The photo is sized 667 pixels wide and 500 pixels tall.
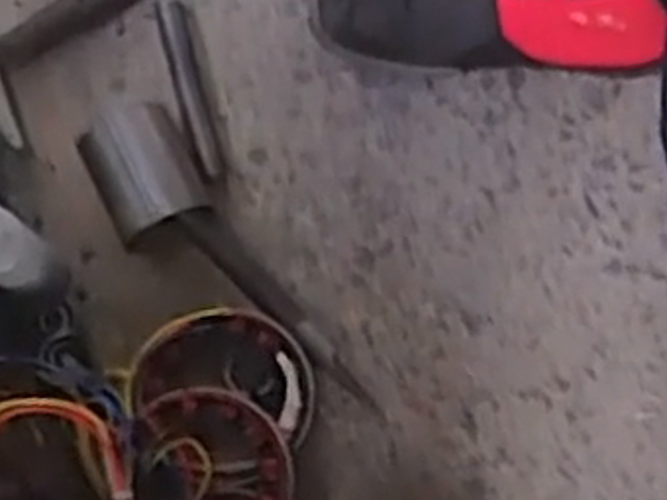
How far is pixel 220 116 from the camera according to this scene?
955 mm

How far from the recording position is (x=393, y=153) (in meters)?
0.932

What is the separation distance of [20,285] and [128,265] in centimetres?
8.7

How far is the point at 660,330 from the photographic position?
89.1cm

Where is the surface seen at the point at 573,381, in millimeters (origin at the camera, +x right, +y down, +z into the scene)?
(170, 93, 892)

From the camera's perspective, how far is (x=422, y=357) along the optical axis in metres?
0.898

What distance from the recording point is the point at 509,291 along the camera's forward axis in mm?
909

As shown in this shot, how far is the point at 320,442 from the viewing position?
0.911 meters

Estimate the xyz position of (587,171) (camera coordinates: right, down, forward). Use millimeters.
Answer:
(186, -57, 916)

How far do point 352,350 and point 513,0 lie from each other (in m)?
0.272

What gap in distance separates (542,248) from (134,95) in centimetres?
32.4

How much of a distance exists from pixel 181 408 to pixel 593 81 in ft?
1.239

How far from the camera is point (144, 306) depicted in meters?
0.941

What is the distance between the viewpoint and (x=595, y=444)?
0.881 m

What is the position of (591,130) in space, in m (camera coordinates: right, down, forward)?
(0.190, -0.088, 0.921)

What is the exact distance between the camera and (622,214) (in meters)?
0.907

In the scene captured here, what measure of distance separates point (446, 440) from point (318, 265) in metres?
0.154

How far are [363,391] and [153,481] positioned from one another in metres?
0.156
